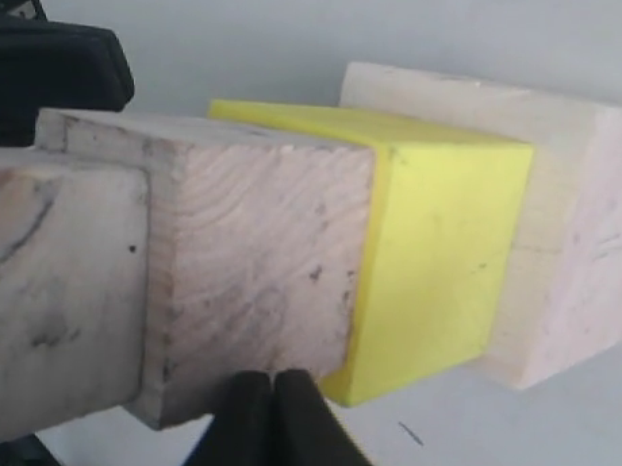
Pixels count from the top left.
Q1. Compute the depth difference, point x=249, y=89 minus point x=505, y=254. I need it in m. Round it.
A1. My estimate is 0.19 meters.

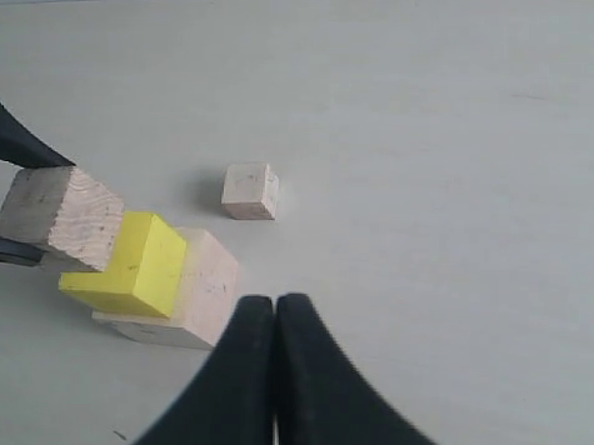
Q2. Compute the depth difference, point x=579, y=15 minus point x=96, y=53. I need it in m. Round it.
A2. My estimate is -0.16 meters.

